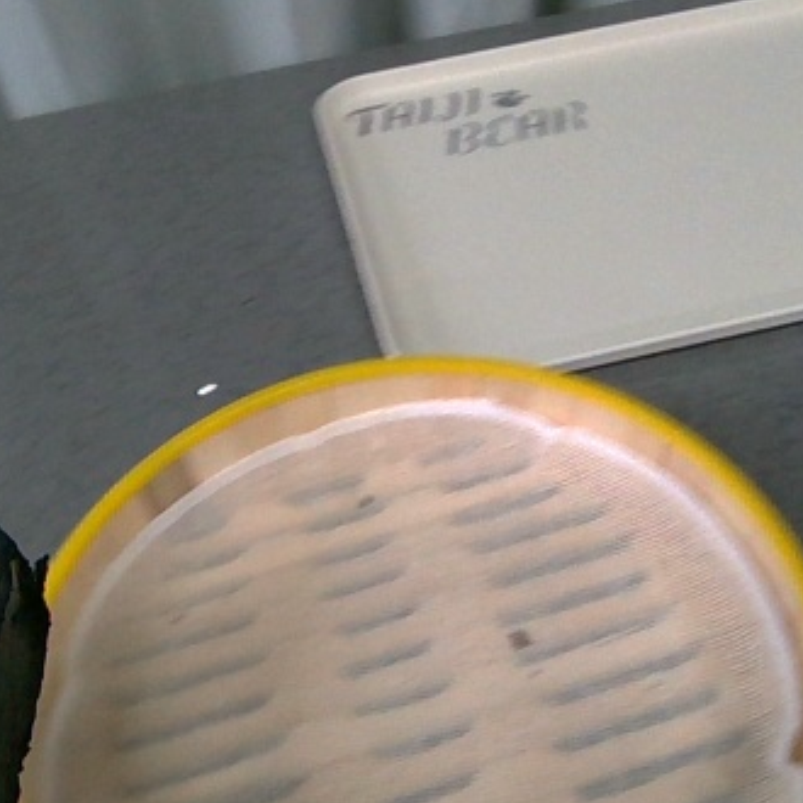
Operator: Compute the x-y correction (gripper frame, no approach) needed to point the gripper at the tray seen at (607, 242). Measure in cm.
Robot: Right: 11.3 centimeters and down: 9.8 centimeters
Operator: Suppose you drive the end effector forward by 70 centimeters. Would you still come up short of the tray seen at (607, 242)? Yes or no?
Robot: No
